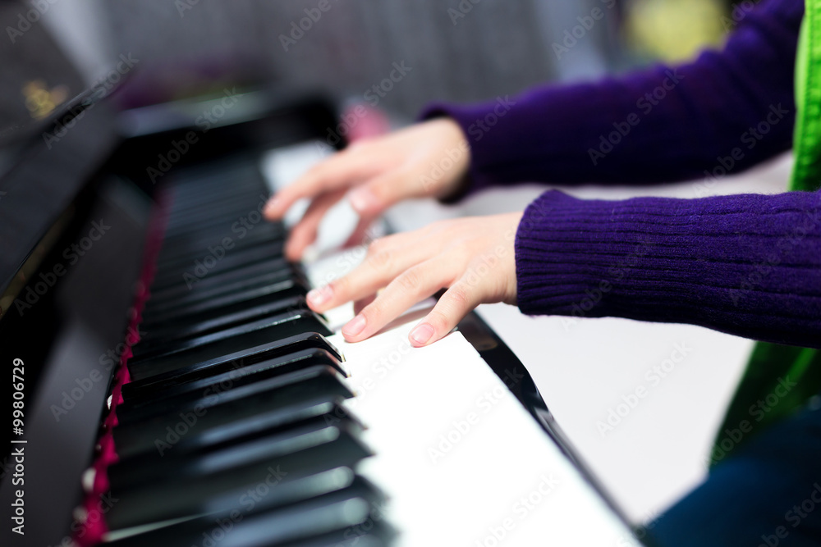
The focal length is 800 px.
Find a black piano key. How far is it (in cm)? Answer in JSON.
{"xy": [227, 494], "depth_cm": 26.8}
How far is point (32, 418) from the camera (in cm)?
33.3
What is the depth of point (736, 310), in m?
0.306
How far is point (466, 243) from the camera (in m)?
0.353
